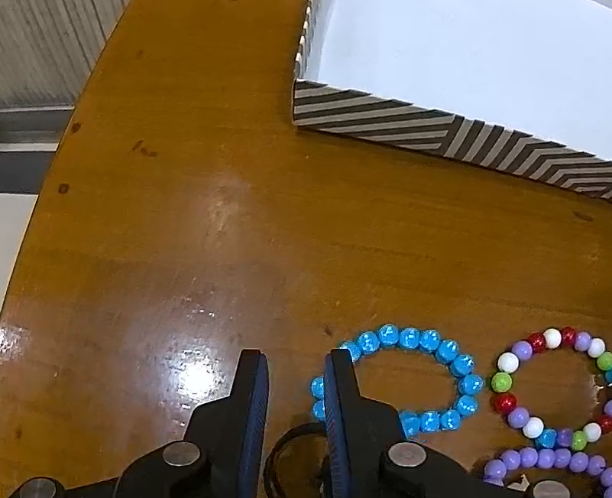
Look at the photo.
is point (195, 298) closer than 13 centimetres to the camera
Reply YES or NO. NO
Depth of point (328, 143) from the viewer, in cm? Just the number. 24.1
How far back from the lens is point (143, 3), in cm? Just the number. 28.9
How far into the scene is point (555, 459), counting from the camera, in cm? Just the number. 17.2
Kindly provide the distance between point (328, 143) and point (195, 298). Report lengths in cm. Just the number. 10.5
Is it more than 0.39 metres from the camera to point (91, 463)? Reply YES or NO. NO
